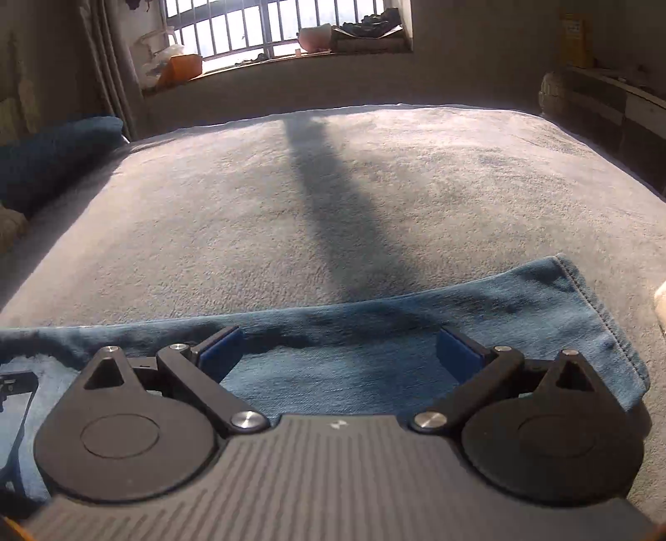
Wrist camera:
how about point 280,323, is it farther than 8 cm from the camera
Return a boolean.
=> true
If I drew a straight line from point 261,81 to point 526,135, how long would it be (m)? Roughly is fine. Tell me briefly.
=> A string stretched from point 261,81 to point 526,135 would measure 1.17 m.
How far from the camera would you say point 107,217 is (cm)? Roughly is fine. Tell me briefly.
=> The range from the camera to point 107,217 is 36 cm.
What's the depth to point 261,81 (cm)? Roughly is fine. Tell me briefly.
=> In camera coordinates, point 261,81 has a depth of 120 cm.
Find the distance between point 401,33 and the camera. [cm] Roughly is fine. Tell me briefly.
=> Seen from the camera, point 401,33 lies at a depth of 114 cm.
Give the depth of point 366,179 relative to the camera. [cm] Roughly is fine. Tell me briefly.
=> The z-distance from the camera to point 366,179 is 34 cm.
